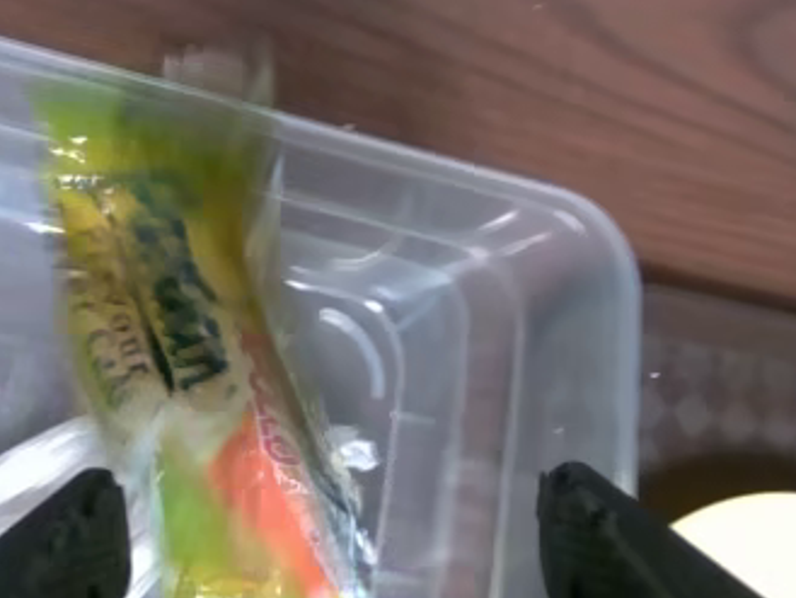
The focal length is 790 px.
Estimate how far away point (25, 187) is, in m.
0.225
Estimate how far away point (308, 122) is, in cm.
24.9
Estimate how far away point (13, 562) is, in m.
0.071
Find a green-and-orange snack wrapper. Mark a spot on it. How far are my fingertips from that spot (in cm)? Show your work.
Where the fingertips would meet: at (317, 507), depth ≈ 9.5 cm
Green-and-orange snack wrapper: at (156, 165), depth ≈ 15.7 cm
Ahead = object depth − fingertip depth = 15.7 − 9.5 = 6.2 cm
Right of the fingertips ≈ -3.3 cm
Down from the fingertips ≈ -4.6 cm
Straight-line distance = √(ahead² + right² + down²) = √(6.2² + (-3.3)² + (-4.6)²) = 8.4 cm
